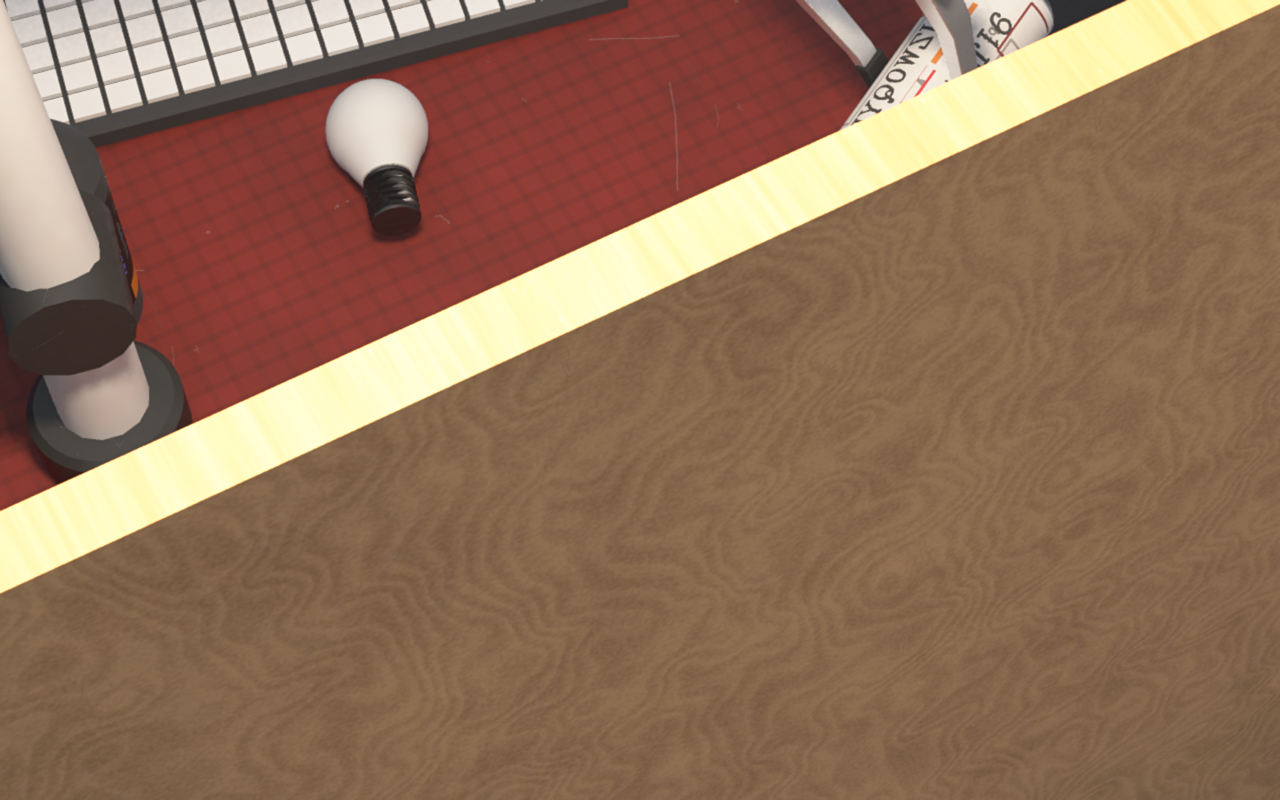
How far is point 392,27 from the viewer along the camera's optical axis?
1437 millimetres

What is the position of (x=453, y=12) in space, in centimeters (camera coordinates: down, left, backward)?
(-20.1, 9.7, -143.7)

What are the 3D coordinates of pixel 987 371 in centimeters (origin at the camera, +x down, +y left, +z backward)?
(-0.8, -10.1, -80.3)

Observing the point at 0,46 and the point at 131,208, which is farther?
the point at 131,208

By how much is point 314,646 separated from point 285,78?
2.404 feet

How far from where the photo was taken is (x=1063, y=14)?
8.699 feet

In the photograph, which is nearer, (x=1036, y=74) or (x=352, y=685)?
(x=1036, y=74)

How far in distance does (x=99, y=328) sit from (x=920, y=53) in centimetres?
39.2

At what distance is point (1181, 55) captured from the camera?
71.3 cm

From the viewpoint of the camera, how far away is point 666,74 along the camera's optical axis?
1.434 metres

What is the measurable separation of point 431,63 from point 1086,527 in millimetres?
609

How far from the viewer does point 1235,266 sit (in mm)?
831

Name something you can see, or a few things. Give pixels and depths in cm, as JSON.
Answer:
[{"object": "bulb", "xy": [381, 149], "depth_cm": 136.2}]

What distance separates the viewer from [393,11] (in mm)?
1439

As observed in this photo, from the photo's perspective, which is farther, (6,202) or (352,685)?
(6,202)

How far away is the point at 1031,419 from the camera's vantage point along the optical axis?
2.771ft

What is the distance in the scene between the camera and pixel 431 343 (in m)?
0.670

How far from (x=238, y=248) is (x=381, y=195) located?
84 millimetres
